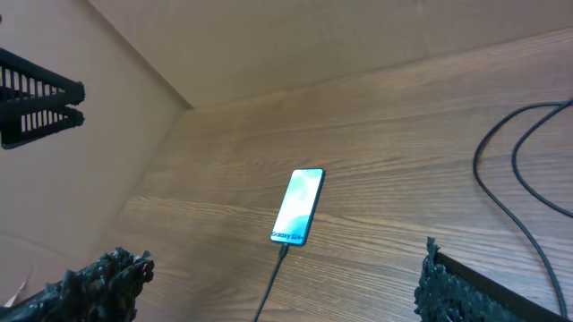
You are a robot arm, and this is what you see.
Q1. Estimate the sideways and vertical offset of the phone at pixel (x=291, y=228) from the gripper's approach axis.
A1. Right: 1.1 cm, down: 26.5 cm

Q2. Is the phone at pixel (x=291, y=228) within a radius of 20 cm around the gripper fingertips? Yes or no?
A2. No

